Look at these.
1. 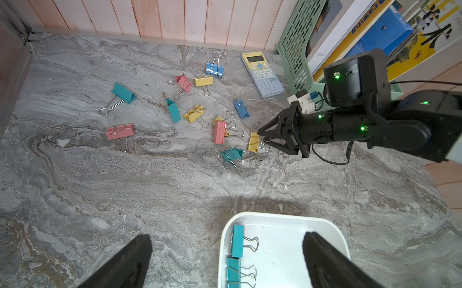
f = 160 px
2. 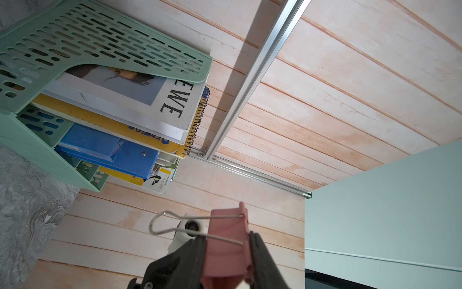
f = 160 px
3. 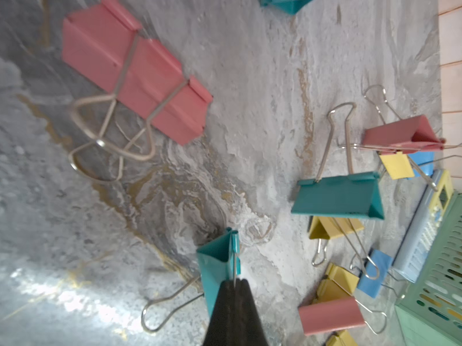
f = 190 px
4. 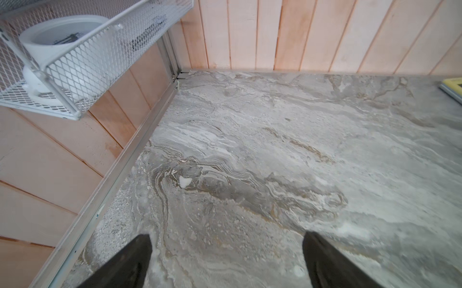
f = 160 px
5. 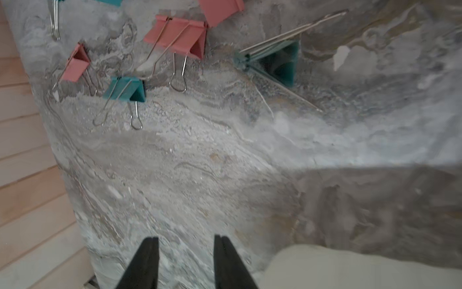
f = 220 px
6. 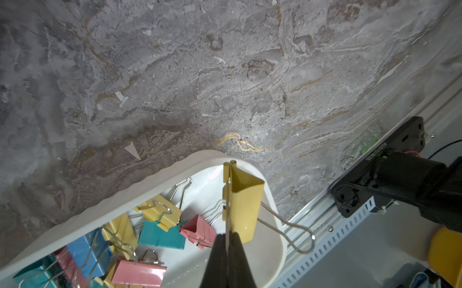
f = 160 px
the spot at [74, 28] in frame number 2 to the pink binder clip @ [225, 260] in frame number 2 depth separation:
18.7 cm
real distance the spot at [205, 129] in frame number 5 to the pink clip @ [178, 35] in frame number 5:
7.7 cm
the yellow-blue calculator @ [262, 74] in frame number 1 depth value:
49.6 cm
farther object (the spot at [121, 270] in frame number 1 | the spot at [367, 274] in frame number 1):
the spot at [367, 274] in frame number 1
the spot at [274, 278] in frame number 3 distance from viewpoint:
15.2 cm
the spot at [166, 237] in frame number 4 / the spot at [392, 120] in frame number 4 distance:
39.8 cm
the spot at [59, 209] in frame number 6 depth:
15.9 cm
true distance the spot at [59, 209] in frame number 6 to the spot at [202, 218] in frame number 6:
14.6 cm
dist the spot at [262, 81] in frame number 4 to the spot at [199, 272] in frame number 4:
35.7 cm
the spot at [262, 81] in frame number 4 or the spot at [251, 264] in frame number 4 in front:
the spot at [251, 264] in frame number 4
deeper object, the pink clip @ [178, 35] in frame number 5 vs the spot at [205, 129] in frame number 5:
the spot at [205, 129] in frame number 5
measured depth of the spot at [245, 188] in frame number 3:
12.2 cm
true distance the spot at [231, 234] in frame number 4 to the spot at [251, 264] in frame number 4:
3.7 cm
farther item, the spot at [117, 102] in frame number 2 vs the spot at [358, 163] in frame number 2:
the spot at [358, 163] in frame number 2
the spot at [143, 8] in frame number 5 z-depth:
18.3 cm
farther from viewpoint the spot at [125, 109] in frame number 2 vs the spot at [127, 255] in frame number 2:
the spot at [127, 255] in frame number 2
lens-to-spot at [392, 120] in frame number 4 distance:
27.7 cm
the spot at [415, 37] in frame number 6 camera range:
23.7 cm
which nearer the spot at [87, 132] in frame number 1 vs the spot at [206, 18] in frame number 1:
the spot at [87, 132] in frame number 1
